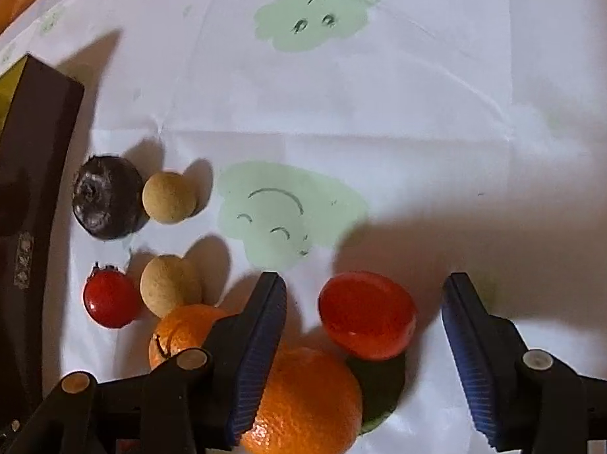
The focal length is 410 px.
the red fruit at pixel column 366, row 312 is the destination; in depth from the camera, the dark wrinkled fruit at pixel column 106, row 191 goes closer
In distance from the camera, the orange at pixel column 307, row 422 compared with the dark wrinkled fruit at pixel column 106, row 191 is closer.
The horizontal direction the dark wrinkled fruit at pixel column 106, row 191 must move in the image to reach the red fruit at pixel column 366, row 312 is right.
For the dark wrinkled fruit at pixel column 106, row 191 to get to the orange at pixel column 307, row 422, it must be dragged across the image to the right.
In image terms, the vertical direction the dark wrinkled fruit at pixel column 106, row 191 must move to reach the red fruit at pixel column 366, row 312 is down.
